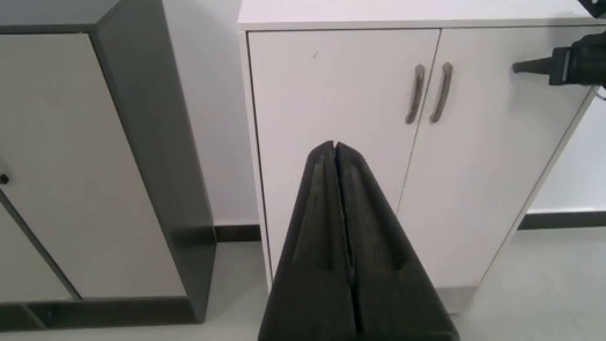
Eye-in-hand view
lens-to-cabinet seen at column 333, row 74 distance (m) = 0.53
real distance the cabinet seen at column 333, row 74 to pixel column 237, row 298 (m) = 0.68
pixel column 591, row 281 camera depth (m) = 1.01
depth to pixel column 140, row 169 (m) = 0.60
range pixel column 345, row 133 to pixel column 423, row 177 (m) = 0.18
which farther pixel column 423, row 177 or pixel column 603, row 310 = pixel column 603, row 310
range to pixel column 345, row 133 (m) = 0.59
d(pixel column 452, row 232, pixel column 603, row 310) (m) = 0.56
